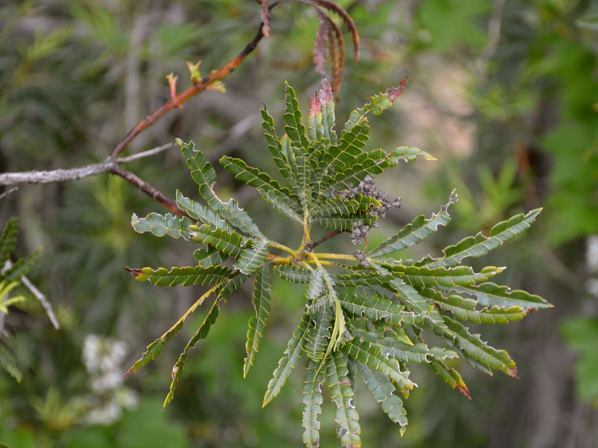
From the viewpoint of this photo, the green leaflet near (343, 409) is 33.1 cm away.
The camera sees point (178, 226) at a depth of 32.4 cm.
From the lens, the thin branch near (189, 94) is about 38.9 cm away.
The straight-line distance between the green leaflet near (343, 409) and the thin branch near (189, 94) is 18.3 cm.
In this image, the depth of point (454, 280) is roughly 34.4 cm.
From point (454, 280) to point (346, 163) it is 7.3 cm.
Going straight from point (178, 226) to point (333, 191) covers 7.4 cm.
